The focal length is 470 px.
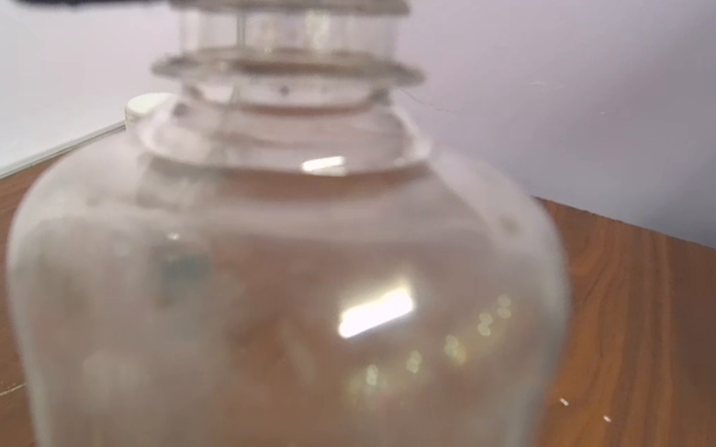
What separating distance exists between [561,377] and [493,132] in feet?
1.019

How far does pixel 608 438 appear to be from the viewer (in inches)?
13.64

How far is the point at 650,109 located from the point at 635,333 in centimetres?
23.8

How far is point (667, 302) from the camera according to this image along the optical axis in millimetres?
473

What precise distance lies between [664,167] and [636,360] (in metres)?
0.251

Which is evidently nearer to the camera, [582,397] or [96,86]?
[582,397]

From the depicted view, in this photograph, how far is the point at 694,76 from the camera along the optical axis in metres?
0.530

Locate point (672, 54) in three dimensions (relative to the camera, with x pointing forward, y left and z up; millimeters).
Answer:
(526, -286, 154)

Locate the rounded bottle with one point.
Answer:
(286,319)

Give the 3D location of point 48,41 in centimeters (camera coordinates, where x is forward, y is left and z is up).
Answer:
(47.6, 36.4, 20.0)

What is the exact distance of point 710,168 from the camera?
1.853 ft

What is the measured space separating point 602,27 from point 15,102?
63.9cm

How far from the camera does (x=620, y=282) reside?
0.483 m

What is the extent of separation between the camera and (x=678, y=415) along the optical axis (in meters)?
0.374

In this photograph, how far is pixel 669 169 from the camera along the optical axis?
1.892ft

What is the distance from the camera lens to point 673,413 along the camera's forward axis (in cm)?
37.5
